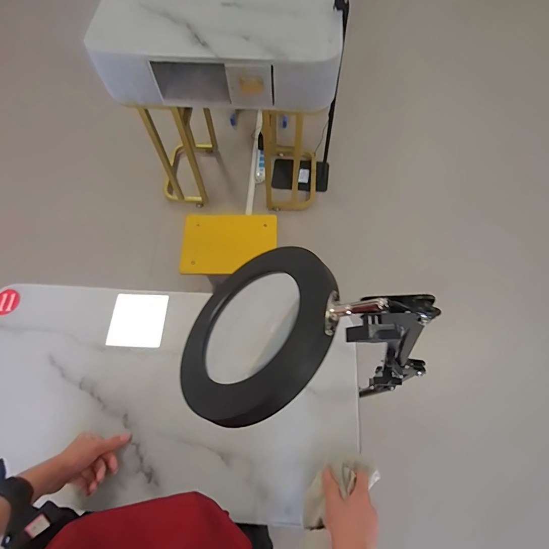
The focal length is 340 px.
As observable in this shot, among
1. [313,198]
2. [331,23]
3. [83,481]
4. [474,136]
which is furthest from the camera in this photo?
[474,136]

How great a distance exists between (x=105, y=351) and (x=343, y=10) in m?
1.182

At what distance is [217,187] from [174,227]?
0.373 meters

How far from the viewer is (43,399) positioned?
648 mm

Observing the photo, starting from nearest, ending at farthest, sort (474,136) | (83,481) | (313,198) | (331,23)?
(83,481), (331,23), (313,198), (474,136)

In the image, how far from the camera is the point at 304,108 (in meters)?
1.161

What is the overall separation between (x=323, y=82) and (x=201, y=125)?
116.0 centimetres

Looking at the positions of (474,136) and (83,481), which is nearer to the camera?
(83,481)

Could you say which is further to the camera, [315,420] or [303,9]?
[303,9]

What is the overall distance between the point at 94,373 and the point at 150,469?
210 mm

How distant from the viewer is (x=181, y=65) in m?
1.070

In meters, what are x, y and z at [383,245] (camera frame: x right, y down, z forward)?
(0.674, -0.179, 2.106)

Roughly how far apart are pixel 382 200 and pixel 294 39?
1.215 metres

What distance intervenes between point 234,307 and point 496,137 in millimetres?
2146

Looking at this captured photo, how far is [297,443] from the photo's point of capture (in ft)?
1.976

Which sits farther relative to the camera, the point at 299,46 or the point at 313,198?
the point at 313,198

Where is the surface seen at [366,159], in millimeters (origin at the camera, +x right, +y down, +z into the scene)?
(549, -688, 2045)

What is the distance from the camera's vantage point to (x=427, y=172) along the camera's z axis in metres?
2.022

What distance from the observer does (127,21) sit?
3.780 ft

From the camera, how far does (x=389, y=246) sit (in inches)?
82.85

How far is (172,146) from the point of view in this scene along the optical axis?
178.3cm

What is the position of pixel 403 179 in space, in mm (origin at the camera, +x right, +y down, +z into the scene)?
(793, -585, 2101)

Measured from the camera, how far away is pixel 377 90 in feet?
6.051
